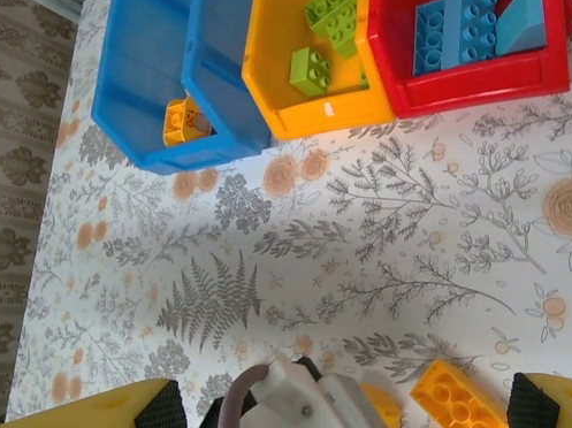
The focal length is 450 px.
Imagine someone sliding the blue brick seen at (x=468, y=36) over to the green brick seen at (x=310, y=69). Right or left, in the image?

left

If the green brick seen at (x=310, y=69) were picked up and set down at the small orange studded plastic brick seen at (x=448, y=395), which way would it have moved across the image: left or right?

right

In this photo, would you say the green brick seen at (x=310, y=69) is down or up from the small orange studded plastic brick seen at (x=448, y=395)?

up

